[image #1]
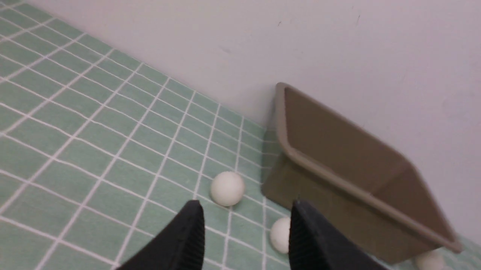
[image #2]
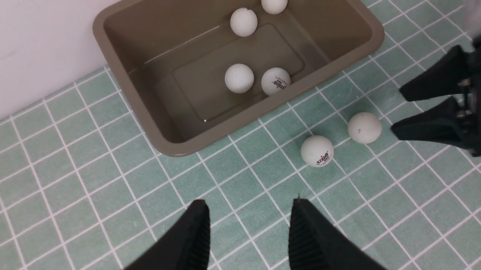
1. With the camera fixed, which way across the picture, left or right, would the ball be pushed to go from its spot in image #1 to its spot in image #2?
right
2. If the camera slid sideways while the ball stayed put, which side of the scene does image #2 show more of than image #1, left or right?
left
